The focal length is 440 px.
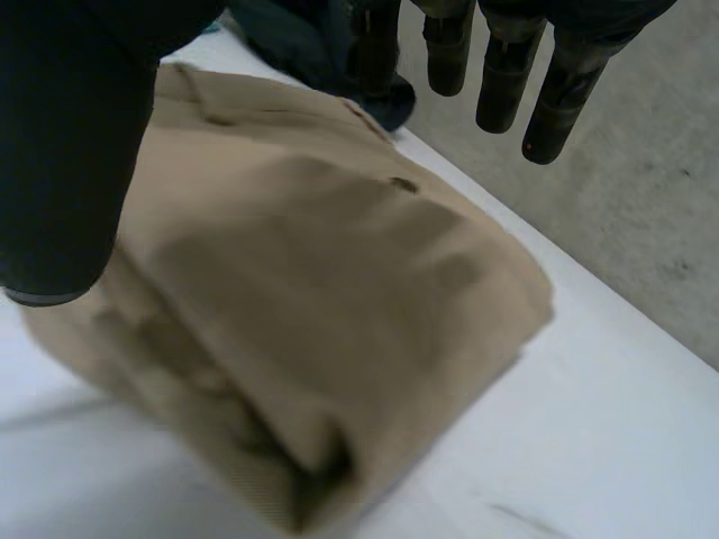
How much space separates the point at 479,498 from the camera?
0.182m

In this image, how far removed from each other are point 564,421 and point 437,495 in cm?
12.7

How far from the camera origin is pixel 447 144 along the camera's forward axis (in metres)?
0.748

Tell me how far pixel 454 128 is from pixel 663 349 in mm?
445

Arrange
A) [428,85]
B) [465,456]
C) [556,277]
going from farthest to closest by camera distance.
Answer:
1. [428,85]
2. [556,277]
3. [465,456]

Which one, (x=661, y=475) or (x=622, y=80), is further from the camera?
(x=622, y=80)

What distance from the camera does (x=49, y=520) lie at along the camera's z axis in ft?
0.365

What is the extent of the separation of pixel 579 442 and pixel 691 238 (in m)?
0.439

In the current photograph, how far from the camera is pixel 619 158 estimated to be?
59.1 cm

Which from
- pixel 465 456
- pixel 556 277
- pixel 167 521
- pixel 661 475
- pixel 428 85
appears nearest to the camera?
pixel 167 521

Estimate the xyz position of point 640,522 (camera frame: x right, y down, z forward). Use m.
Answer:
(0.143, 0.129, 0.220)

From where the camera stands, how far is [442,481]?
0.588 feet

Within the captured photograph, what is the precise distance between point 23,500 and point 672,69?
2.348ft

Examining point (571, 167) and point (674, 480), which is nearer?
point (674, 480)

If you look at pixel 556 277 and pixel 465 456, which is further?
pixel 556 277

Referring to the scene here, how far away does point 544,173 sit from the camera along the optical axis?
0.654 meters

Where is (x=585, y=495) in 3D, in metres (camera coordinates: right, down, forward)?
(0.113, 0.113, 0.216)

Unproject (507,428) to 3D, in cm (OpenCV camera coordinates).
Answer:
(7.9, 8.4, 22.8)

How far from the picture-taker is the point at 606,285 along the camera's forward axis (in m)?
0.605

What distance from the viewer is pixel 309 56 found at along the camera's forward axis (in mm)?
593

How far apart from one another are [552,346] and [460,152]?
472mm

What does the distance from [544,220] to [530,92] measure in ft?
0.627

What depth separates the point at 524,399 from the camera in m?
0.258
